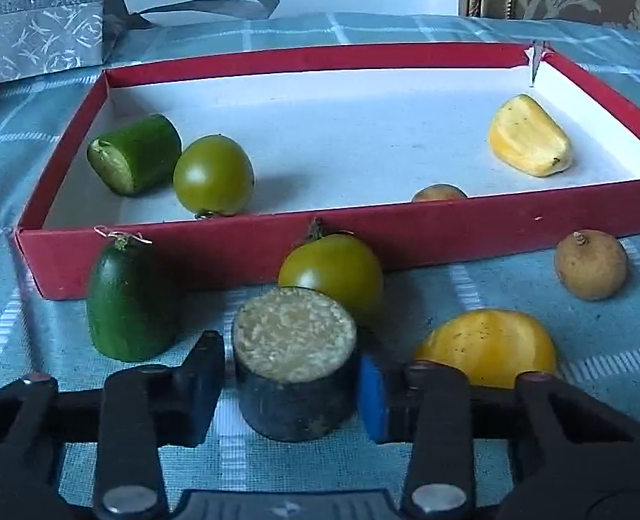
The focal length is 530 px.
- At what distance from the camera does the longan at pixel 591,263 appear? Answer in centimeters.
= 18.3
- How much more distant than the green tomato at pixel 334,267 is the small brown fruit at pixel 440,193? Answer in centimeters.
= 3.8
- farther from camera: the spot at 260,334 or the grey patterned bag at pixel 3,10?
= grey patterned bag at pixel 3,10
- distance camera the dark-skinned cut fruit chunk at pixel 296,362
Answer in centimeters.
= 13.0
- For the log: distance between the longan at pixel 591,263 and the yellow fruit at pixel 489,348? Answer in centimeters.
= 6.9
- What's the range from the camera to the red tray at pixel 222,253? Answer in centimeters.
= 18.4
